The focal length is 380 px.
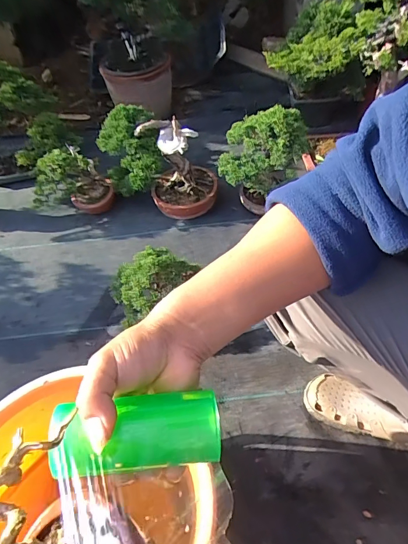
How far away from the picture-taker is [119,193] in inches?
40.13

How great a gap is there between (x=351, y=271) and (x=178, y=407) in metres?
0.19

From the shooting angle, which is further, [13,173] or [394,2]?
[13,173]

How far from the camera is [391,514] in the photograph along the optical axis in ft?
1.91

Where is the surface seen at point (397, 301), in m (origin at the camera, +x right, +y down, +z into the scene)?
(0.207, 0.031, 0.407)

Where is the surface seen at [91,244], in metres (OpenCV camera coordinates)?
(-0.287, -0.069, 0.973)

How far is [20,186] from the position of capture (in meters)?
1.13

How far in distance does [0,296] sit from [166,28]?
984mm

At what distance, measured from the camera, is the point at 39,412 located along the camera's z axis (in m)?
0.53

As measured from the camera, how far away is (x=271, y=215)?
0.37 m

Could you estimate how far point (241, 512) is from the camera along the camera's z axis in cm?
58.0

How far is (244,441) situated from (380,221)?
0.48 meters

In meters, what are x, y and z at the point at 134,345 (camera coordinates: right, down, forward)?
(-0.055, 0.058, 0.301)

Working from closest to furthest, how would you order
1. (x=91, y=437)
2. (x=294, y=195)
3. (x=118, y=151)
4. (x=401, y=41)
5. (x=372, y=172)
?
(x=91, y=437) → (x=372, y=172) → (x=294, y=195) → (x=401, y=41) → (x=118, y=151)

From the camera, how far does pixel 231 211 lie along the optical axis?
1.00 metres

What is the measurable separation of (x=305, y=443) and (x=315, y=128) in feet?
2.93

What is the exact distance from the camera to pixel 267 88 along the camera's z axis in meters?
1.33

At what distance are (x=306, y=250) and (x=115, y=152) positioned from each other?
0.72 metres

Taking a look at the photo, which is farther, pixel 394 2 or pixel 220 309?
pixel 394 2

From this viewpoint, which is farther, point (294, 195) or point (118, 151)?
point (118, 151)

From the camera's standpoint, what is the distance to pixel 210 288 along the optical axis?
334 millimetres

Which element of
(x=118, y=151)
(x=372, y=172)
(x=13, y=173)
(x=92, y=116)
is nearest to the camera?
(x=372, y=172)

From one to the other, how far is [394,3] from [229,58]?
26.10 inches
